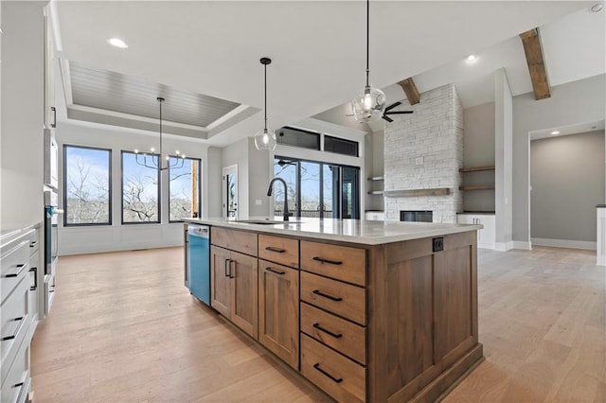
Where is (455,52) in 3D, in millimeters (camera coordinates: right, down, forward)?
(1689, -1648, 3215)

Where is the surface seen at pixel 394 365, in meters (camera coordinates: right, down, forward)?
(0.42, 0.76, 1.34)

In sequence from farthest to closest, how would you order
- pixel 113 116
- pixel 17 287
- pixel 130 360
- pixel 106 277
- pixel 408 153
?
pixel 408 153
pixel 113 116
pixel 106 277
pixel 130 360
pixel 17 287

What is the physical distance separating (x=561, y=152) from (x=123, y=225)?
10.4 meters

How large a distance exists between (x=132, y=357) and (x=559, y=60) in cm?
847

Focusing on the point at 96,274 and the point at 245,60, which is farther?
the point at 96,274

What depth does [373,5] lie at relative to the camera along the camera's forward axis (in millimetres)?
2484

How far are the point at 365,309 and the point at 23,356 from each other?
4.94ft

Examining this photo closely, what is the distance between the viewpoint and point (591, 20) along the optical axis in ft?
17.0

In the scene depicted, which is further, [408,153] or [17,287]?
[408,153]

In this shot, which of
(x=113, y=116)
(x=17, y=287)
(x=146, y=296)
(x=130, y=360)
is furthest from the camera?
(x=113, y=116)

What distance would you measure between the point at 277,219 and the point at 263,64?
1965 mm

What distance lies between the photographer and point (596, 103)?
5984mm

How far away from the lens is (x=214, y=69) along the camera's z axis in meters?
3.65

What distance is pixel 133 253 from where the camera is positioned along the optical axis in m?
6.31

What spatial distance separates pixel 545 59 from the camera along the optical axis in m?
5.96

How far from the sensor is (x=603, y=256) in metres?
4.69

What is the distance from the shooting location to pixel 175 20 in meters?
2.67

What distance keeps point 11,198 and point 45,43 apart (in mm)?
1263

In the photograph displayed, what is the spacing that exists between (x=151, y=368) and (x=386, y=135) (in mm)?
7923

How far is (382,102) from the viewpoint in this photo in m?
2.65

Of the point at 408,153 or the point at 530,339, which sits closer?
the point at 530,339

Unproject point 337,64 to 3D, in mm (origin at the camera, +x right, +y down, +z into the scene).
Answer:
(423, -1674, 3561)
